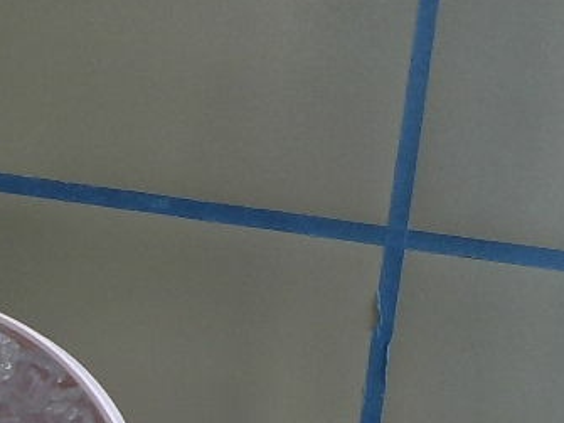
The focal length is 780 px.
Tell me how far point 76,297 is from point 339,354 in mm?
137

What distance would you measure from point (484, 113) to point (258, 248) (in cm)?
13.3

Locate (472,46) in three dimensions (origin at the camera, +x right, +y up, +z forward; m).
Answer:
(0.097, 0.084, 0.403)

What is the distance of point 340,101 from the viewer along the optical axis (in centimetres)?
40.3

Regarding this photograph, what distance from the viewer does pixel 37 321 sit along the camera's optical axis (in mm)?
395

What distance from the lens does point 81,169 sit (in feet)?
1.326

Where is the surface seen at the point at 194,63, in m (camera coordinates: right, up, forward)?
(-0.046, 0.077, 0.408)

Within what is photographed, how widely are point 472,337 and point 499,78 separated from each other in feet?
0.431

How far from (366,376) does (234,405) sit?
6.7cm

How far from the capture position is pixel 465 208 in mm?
393

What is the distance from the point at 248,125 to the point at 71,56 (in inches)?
3.99

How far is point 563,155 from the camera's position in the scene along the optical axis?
0.394 metres

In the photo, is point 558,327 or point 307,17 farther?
point 307,17

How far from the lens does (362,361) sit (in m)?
0.386

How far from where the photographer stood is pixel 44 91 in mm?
410

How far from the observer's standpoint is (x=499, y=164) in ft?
1.296

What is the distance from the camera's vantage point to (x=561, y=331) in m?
0.384

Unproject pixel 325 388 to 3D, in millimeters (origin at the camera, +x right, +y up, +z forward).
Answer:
(22, -88, 385)

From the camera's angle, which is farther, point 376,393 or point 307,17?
point 307,17

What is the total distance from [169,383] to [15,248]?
0.349 ft
